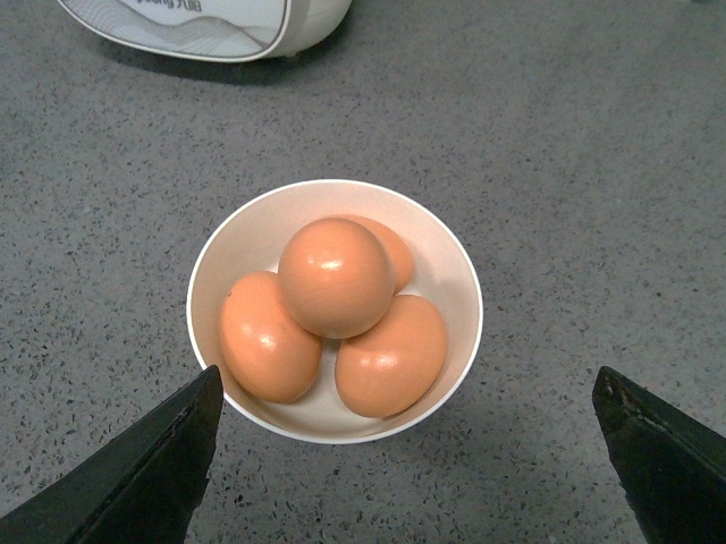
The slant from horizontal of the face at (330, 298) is 51 degrees.
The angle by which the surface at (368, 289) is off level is 55 degrees.
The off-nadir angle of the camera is 32 degrees.
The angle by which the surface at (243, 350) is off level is 27 degrees.
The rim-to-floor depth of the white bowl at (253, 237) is 0.037 meters.
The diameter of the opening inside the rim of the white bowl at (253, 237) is 0.114 meters.
